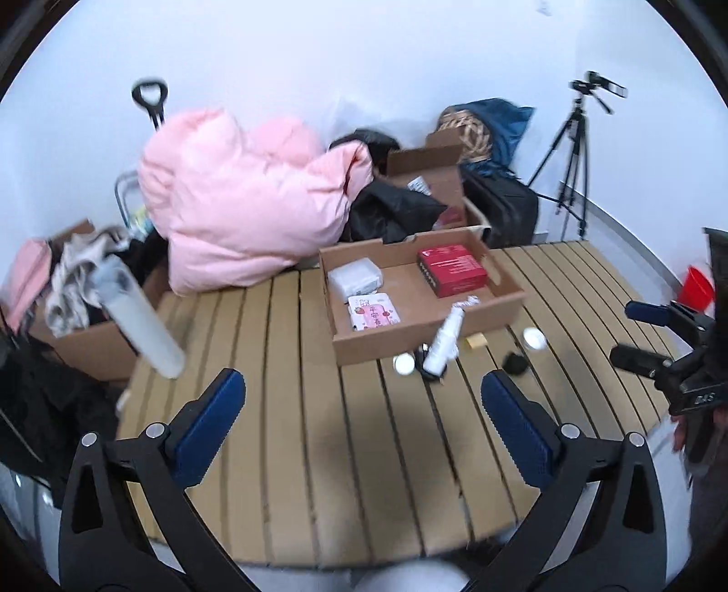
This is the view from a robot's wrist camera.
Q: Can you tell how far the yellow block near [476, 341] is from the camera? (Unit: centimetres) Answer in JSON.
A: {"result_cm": 40.5}
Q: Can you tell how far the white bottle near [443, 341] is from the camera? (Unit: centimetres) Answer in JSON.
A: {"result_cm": 35.8}
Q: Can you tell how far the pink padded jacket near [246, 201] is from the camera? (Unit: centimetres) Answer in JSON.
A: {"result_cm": 44.3}
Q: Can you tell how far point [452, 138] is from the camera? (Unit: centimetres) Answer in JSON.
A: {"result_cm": 64.0}
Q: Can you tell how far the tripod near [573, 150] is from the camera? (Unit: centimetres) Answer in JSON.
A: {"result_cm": 75.4}
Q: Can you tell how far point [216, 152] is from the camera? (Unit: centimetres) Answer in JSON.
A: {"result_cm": 44.7}
